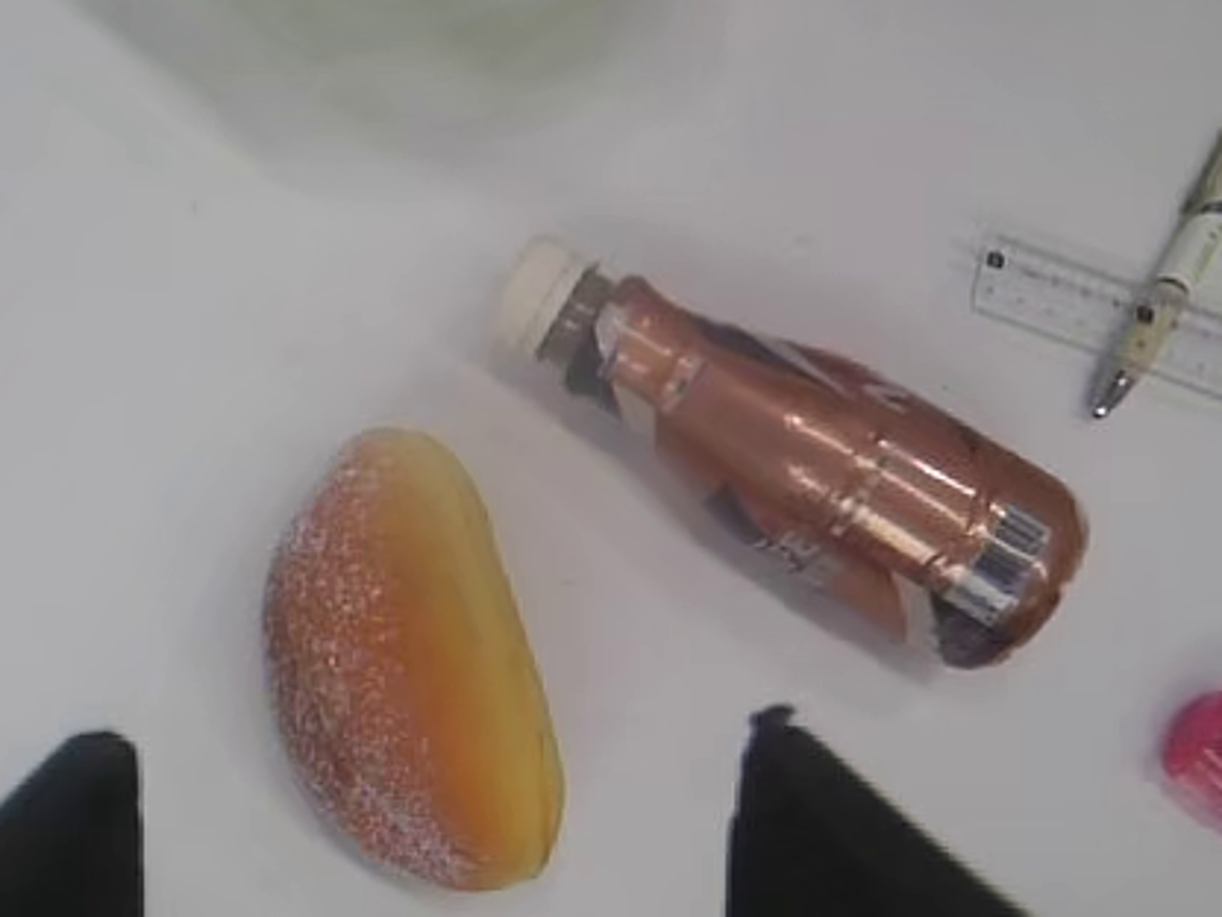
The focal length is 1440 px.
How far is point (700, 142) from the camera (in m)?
0.459
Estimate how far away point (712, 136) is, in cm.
46.1
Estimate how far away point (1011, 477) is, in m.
0.373
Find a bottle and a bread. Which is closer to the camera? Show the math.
Bottle: at (835, 471), depth ≈ 37.1 cm
Bread: at (403, 677), depth ≈ 32.6 cm
Depths: 32.6 < 37.1
Closer to the camera: bread
